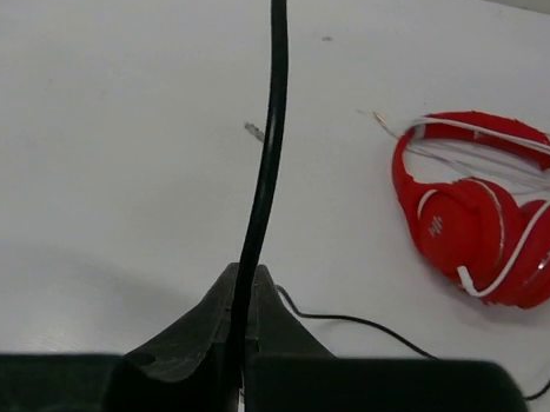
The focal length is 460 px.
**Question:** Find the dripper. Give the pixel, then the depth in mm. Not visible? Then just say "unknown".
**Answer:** unknown

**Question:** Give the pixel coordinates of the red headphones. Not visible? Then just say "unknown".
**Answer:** 496,214

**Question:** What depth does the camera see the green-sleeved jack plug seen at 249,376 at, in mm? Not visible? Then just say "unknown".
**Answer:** unknown

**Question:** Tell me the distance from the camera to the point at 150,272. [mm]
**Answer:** About 393 millimetres.

